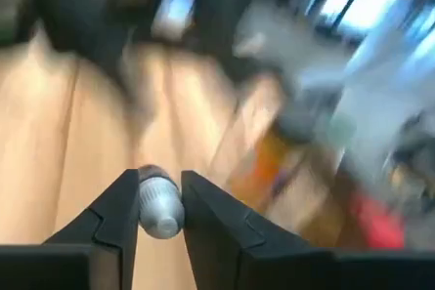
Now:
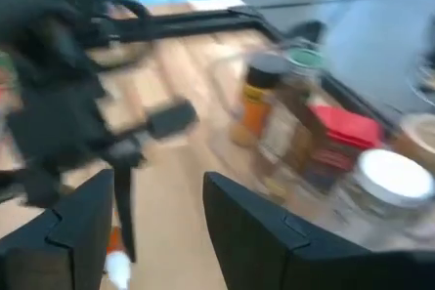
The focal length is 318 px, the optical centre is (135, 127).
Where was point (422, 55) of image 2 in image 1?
[391, 150]
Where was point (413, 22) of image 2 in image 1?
[390, 119]
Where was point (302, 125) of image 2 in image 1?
[334, 202]
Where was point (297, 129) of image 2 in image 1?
[326, 205]
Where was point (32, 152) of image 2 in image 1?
moved
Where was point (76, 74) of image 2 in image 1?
moved
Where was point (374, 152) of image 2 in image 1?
hidden
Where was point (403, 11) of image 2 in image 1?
[384, 105]
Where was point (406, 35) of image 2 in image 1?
[381, 128]
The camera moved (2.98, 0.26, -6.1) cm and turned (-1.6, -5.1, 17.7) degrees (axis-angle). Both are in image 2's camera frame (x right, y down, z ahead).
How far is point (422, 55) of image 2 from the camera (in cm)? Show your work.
Match in image 1: (391, 150)
Lens distortion: too large to triangulate
Estimated depth ≈ 223.0 cm
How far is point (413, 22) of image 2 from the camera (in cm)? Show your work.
Match in image 1: (390, 119)
Lens distortion: too large to triangulate
Estimated depth ≈ 262.3 cm
